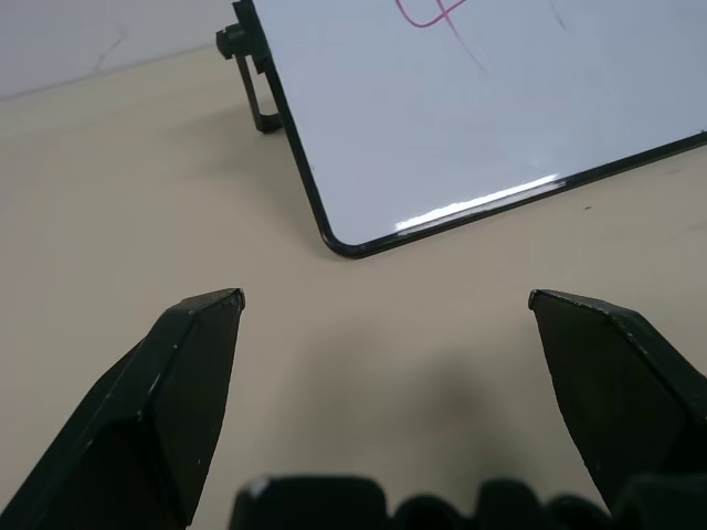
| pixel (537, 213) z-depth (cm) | 19.4 |
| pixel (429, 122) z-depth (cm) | 18.9 |
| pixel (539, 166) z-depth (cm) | 19.0 |
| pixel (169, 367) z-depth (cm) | 6.4 |
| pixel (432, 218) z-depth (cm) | 18.5 |
